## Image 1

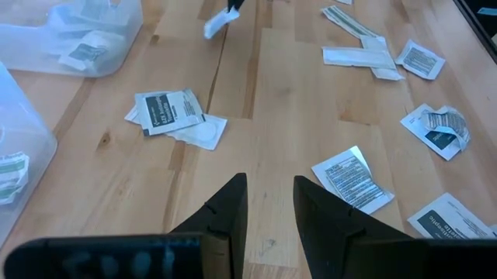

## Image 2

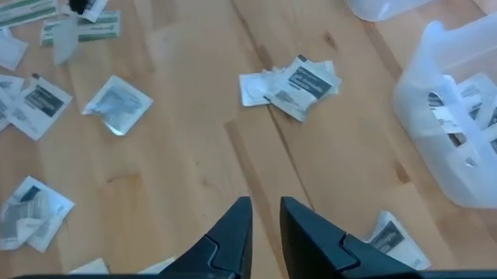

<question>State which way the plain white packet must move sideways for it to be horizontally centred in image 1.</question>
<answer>left</answer>
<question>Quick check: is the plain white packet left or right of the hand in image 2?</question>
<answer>left</answer>
